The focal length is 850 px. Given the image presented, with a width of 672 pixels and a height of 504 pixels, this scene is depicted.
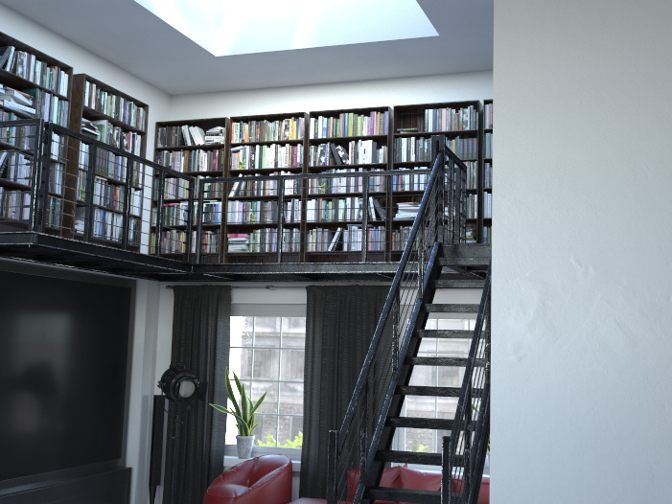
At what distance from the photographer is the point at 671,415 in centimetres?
318

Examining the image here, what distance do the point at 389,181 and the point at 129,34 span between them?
9.12 feet

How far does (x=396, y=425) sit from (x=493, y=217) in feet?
5.97

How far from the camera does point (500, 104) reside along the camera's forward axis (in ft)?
11.7

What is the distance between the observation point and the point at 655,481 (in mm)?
3172

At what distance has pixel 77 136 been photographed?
21.7ft

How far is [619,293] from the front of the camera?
3.29 metres

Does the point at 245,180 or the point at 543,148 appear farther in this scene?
the point at 245,180

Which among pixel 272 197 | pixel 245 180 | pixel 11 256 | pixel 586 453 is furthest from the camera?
pixel 272 197

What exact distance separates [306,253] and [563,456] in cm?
544

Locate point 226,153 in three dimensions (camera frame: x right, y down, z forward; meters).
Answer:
(-1.15, -1.04, 9.01)

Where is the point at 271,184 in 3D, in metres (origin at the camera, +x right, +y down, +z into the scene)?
(-0.66, -0.70, 8.78)

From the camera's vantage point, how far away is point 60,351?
26.3 ft

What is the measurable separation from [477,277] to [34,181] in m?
3.91

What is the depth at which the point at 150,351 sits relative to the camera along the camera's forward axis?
30.2 feet

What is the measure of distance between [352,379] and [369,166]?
213 cm

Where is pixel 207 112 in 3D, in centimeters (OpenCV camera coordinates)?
(-142, -154, 944)

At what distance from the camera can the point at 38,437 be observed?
25.4 feet

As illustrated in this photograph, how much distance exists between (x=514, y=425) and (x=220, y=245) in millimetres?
5857

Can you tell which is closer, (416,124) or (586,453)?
(586,453)

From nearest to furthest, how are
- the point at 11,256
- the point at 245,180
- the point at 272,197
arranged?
the point at 11,256 < the point at 245,180 < the point at 272,197

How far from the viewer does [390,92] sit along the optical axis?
870 centimetres

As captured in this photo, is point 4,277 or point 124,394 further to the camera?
point 124,394
